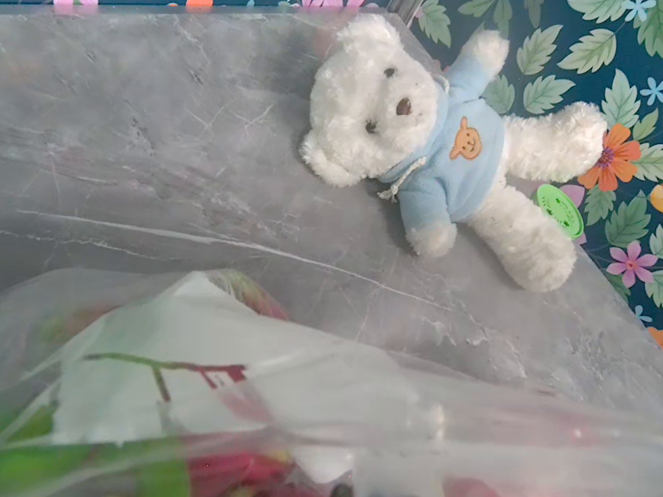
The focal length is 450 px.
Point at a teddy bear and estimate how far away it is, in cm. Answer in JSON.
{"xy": [406, 126], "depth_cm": 39.1}
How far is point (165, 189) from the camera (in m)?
0.353
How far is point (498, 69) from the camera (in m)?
0.457
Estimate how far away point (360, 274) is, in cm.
40.1
